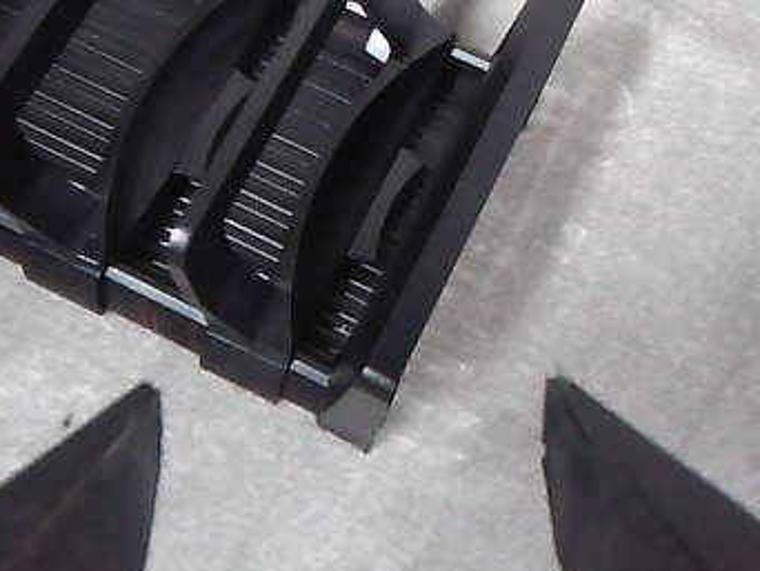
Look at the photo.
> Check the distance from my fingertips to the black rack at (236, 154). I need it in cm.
9.7 cm
